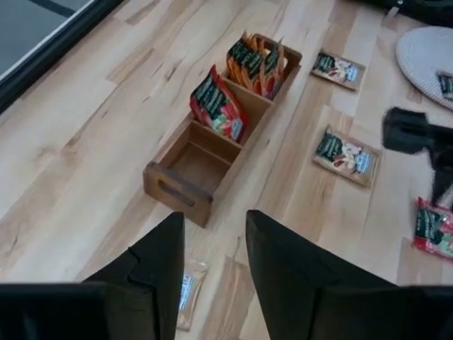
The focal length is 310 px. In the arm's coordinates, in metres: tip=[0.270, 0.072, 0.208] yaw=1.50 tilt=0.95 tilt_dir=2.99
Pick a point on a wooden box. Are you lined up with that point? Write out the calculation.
Wooden box: at (191, 151)
Going straight down, the gripper lands at: (176, 320)
Error right in the image ≈ 0.010 m
Error up in the image ≈ 0.180 m
Image right, in the arm's axes = (cos(yaw), sin(yaw)) = (cos(1.50), sin(1.50)) = (0.071, 0.997)
Image up, in the arm's axes = (-sin(yaw), cos(yaw)) = (-0.997, 0.071)
Move = error right × image right + error up × image up = 0.010 × (0.071, 0.997) + 0.180 × (-0.997, 0.071) = (-0.179, 0.023) m
Target = tip + move = (0.270, 0.072) + (-0.179, 0.023) = (0.091, 0.095) m
Distance to move = √((-0.179)² + 0.023²) = 0.180 m
Lined up (within 0.02 m)? 0.180 ≥ 0.02, so no
